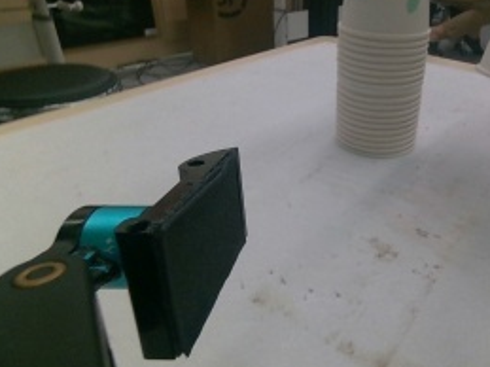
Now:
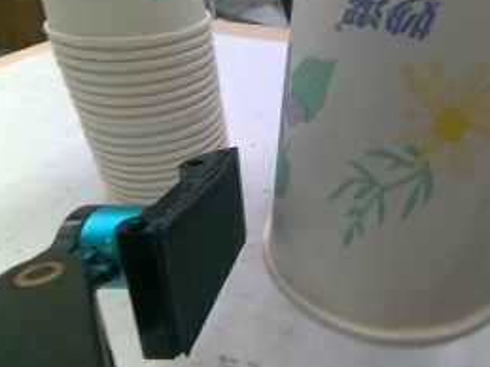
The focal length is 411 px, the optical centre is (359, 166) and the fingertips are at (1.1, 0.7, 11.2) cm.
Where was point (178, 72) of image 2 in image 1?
[409, 60]
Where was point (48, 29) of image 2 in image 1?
[342, 26]
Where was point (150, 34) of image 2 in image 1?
[400, 34]
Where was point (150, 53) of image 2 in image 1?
[398, 46]
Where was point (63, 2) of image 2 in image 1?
[360, 11]
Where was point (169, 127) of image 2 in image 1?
[395, 95]
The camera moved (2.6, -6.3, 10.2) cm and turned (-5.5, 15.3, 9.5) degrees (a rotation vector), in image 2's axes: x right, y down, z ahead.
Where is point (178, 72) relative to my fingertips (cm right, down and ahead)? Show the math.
In image 1: (409, 60)
Lens distortion: small
Without the rotation = (409, 60) rotated by (5.5, -15.3, -9.5) degrees = (276, 18)
Disparity in x = 276 − 178 = 98 px
Pixels from centre = 276 − 359 = -83 px
Depth = (focal length × move right − pixels from centre × move ahead) / disparity = (411 × 2.6 − (-83) × 10.2) / 98 = (1068.6 − (-846.6)) / 98 = 1915.2 / 98 = 19.5 cm
Right of the camera = (x − centre x) × depth / focal length = (178 − 359) × 19.5 / 411 = -8.6 cm
Down from the camera = (y − centre y) × depth / focal length = (72 − 166) × 19.5 / 411 = -4.5 cm
Offset = (right, down, depth) − fingertips = (-8.6, -4.5, 19.5) − (1.1, 0.7, 11.2) = (-9.7, -5.2, 8.3) cm
Would closing now pinch that exact spot? no
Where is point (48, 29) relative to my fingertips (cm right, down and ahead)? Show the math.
In image 1: (342, 26)
Lens distortion: small
Without the rotation = (342, 26) rotated by (5.5, -15.3, -9.5) degrees = (196, -14)
Disparity in x = 196 − 48 = 148 px
Pixels from centre = 196 − 359 = -163 px
Depth = (focal length × move right − pixels from centre × move ahead) / disparity = (411 × 2.6 − (-163) × 10.2) / 148 = (1068.6 − (-1662.6)) / 148 = 2731.2 / 148 = 18.5 cm
Right of the camera ≈ -14.2 cm
Down from the camera ≈ -6.2 cm
Offset = (right, down, depth) − fingertips = (-14.2, -6.2, 18.5) − (1.1, 0.7, 11.2) = (-15.3, -6.9, 7.3) cm
Would closing now pinch that exact spot? no
